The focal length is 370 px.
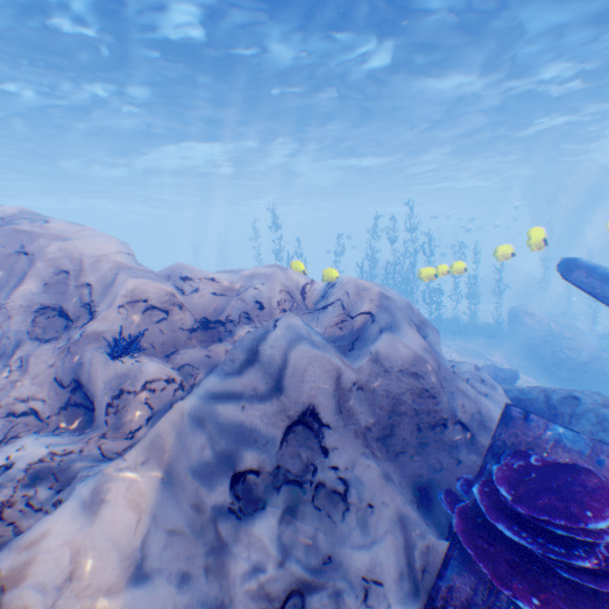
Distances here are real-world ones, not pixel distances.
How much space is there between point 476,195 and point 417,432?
1927 inches

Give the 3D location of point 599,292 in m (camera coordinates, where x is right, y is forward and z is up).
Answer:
(6.12, 7.48, 0.25)

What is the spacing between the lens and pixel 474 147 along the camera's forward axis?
2689cm

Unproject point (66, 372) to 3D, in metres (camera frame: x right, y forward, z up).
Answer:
(-3.36, 5.46, -0.96)

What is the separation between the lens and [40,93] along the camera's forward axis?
18518mm

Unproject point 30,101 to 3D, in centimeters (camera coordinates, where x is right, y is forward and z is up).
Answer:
(-1390, 1947, 1035)

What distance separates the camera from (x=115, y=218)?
69.3 metres

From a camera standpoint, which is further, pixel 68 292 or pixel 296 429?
pixel 68 292

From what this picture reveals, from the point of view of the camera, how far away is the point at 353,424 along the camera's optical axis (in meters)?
4.64

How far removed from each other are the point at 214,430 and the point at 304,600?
1675 millimetres

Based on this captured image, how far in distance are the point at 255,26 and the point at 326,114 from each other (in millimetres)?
8445

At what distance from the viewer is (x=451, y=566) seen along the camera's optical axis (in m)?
3.67

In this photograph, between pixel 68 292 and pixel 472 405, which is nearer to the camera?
pixel 472 405

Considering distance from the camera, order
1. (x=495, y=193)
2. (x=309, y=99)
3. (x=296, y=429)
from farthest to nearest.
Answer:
(x=495, y=193) > (x=309, y=99) > (x=296, y=429)

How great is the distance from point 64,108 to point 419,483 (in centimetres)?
2456

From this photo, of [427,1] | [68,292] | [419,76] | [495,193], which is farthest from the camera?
[495,193]

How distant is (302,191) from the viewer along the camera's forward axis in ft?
144

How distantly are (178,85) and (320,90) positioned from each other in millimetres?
6677

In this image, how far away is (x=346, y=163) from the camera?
31.4 m

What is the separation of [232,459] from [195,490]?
48cm

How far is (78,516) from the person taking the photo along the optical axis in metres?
3.01

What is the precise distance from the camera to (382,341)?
18.0 feet

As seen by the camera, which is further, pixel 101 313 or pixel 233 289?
pixel 233 289
